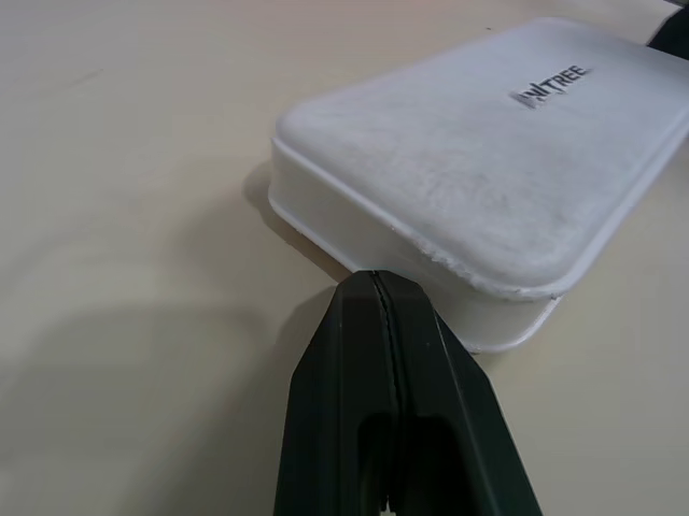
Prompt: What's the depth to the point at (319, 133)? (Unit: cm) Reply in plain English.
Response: The estimated depth of the point at (319, 133) from the camera is 10.1cm.

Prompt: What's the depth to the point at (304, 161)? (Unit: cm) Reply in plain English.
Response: The estimated depth of the point at (304, 161) from the camera is 10.0cm.

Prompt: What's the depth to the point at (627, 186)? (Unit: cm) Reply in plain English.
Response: The estimated depth of the point at (627, 186) from the camera is 10.5cm.

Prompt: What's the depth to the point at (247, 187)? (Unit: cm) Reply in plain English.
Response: The estimated depth of the point at (247, 187) from the camera is 13.6cm.

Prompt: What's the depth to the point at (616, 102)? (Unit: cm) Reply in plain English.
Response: The estimated depth of the point at (616, 102) from the camera is 13.9cm.

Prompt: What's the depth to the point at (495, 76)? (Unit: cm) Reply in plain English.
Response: The estimated depth of the point at (495, 76) from the camera is 14.1cm.

